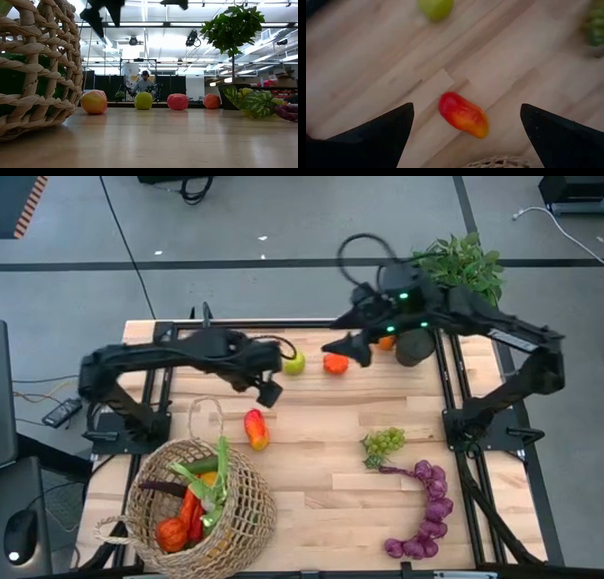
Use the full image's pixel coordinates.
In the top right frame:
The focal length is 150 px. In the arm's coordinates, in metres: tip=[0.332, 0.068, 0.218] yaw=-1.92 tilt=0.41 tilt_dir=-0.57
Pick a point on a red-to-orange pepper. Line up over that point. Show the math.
Red-to-orange pepper: at (464, 115)
Spot straight below the gripper: (452, 99)
Offset right in the image ≈ 0.021 m
Offset up in the image ≈ -0.029 m
Image right, in the arm's axes = (cos(yaw), sin(yaw)) = (cos(-1.92), sin(-1.92)) = (-0.342, -0.940)
Image up, in the arm's axes = (-sin(yaw), cos(yaw)) = (0.940, -0.342)
Move = offset right × image right + offset up × image up = 0.021 × (-0.342, -0.940) + (-0.029) × (0.940, -0.342) = (-0.034, -0.010) m
Target = tip + move = (0.332, 0.068) + (-0.034, -0.010) = (0.298, 0.058) m
Distance to move = √((-0.034)² + (-0.010)²) = 0.035 m
Lined up already (within 0.02 m)? 0.035 ≥ 0.02, so no
